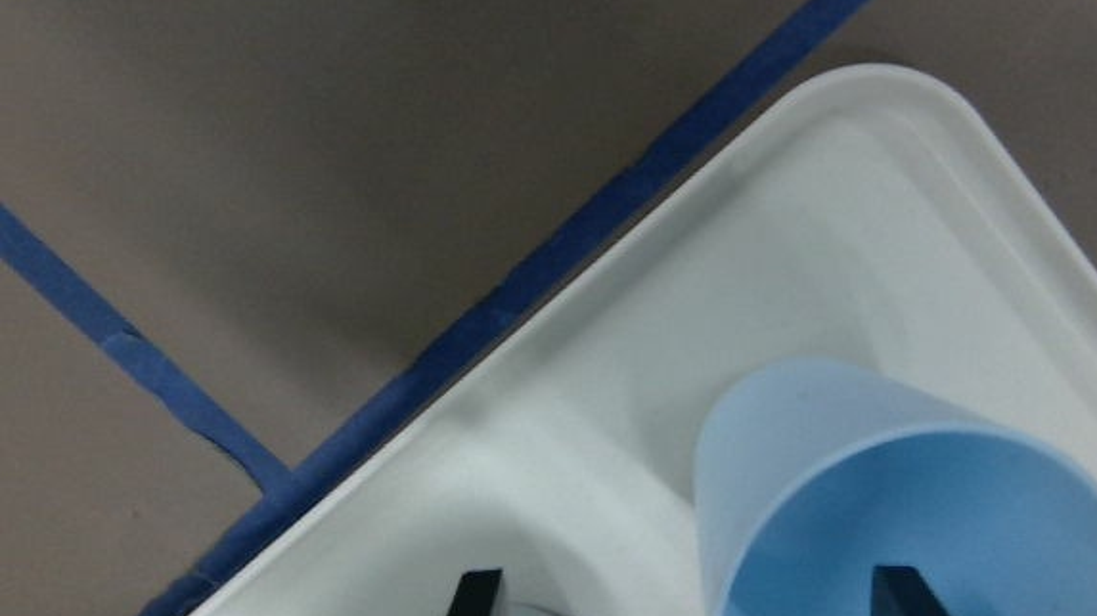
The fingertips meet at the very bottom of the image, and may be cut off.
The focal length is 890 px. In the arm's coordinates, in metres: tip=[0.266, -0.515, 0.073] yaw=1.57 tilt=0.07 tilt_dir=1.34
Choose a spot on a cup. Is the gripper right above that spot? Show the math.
Cup: at (818, 509)
Where the gripper would land: (683, 599)
Gap right in the picture ≈ 0.044 m
Gap up in the picture ≈ -0.009 m (measured parallel to the ground, though from here the point appears above the landing spot)
Picture right, in the arm's axes = (cos(yaw), sin(yaw)) = (cos(1.57), sin(1.57)) = (0.001, 1.000)
Picture up, in the arm's axes = (-sin(yaw), cos(yaw)) = (-1.000, 0.001)
Move = gap right × picture right + gap up × picture up = 0.044 × (0.001, 1.000) + (-0.009) × (-1.000, 0.001) = (0.009, 0.044) m
New position = tip + move = (0.266, -0.515) + (0.009, 0.044) = (0.275, -0.471) m
Length of the move = √(0.009² + 0.044²) = 0.045 m
Lined up (within 0.02 m)? 0.045 ≥ 0.02, so no
